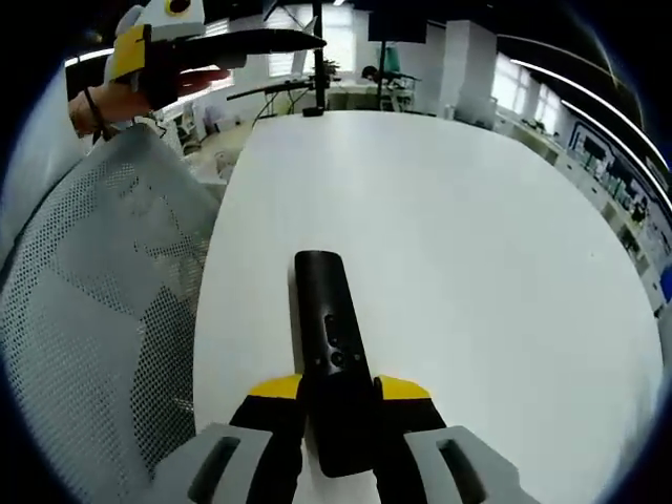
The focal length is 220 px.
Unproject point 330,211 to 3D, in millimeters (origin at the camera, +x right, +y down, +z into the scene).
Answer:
(-7, -60, 227)

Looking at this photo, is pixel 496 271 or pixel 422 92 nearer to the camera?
pixel 496 271

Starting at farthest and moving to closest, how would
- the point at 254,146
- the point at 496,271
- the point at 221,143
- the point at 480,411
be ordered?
the point at 221,143, the point at 254,146, the point at 496,271, the point at 480,411

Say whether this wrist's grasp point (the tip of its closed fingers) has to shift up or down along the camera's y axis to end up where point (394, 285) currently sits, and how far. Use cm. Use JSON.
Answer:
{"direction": "up", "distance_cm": 4.3}

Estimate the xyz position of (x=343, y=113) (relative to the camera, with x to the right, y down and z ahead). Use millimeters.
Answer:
(19, -452, 531)

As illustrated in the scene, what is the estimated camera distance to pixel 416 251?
0.192 meters

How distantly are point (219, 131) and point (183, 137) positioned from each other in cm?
71.5

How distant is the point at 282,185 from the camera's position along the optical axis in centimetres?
26.3

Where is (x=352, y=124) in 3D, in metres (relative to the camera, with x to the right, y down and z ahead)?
(0.036, -0.349, 0.452)

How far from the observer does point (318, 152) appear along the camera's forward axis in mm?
329

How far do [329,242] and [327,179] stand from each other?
0.118 m

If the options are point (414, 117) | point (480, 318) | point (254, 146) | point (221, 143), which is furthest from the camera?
point (221, 143)

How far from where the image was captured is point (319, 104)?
69.7cm

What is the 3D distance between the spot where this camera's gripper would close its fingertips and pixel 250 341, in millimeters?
73

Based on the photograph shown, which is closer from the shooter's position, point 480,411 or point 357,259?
point 480,411

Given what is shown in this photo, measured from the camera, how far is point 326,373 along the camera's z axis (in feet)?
0.355

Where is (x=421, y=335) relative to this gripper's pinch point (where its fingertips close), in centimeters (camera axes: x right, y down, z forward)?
(4.8, -0.9, 1.6)

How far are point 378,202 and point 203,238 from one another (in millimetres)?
204

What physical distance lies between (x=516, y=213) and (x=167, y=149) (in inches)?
18.63

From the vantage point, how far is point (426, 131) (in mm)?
452

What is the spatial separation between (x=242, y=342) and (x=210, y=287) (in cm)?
6.2

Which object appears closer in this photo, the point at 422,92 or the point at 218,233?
the point at 218,233

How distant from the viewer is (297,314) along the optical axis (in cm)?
15.4

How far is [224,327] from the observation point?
14.6 cm

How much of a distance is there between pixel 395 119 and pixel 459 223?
0.482 metres

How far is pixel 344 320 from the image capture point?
5.10 inches

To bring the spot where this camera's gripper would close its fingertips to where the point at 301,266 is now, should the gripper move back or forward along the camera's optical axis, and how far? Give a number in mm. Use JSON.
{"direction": "forward", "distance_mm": 26}
